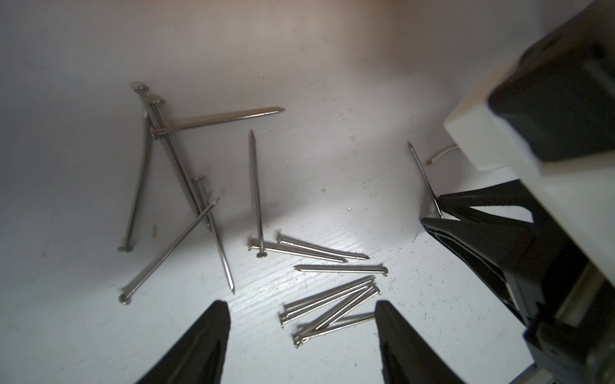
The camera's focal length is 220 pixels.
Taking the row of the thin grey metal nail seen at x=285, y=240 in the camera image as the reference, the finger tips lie below it.
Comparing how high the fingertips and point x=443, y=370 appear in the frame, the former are higher.
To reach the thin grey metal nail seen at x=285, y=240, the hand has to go left.
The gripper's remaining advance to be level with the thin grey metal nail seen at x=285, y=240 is 0.051 m.
